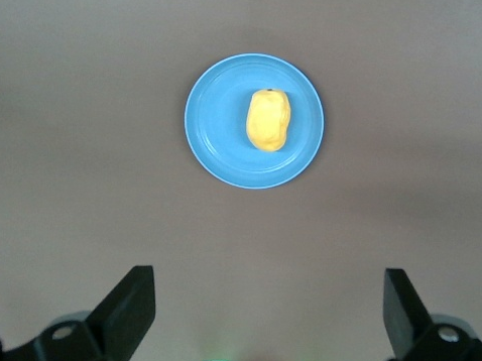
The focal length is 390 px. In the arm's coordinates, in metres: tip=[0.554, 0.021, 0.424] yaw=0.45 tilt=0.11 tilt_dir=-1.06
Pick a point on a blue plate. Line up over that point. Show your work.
Blue plate: pixel (219, 100)
Going straight down, the gripper lands at: (286, 115)
Offset right in the picture ≈ -0.099 m
Offset up in the picture ≈ 0.019 m
Picture right, in the arm's axes = (cos(yaw), sin(yaw)) = (cos(0.45), sin(0.45)) = (0.900, 0.435)
Picture up, in the arm's axes = (-sin(yaw), cos(yaw)) = (-0.435, 0.900)
Move = offset right * picture right + offset up * picture up = -0.099 * (0.900, 0.435) + 0.019 * (-0.435, 0.900) = (-0.097, -0.026) m
New position = tip + move = (0.554, 0.021) + (-0.097, -0.026) = (0.457, -0.005) m
Length of the move = sqrt((-0.097)^2 + (-0.026)^2) = 0.100 m
Lined up before the move (within 0.02 m)? 0.100 >= 0.02, so no
